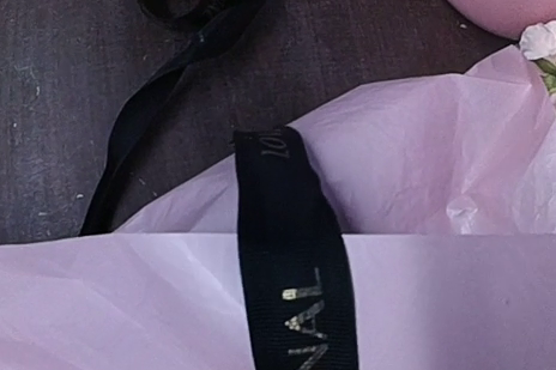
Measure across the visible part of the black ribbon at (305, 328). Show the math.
True size ~ 2.4 cm
Endpoints: (251, 336), (355, 322)
Size in the image = sqrt((355 - 251)**2 + (336 - 322)**2) = 105 px
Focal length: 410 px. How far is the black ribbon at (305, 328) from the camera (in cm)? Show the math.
Distance = focal length * true size / size in the image = 410 * 2.4 / 105 = 9.4 cm
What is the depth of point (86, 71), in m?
0.190
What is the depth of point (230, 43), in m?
0.189
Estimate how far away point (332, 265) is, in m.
0.094
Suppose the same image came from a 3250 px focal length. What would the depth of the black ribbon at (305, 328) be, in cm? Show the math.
Distance = focal length * true size / size in the image = 3250 * 2.4 / 105 = 74.3 cm
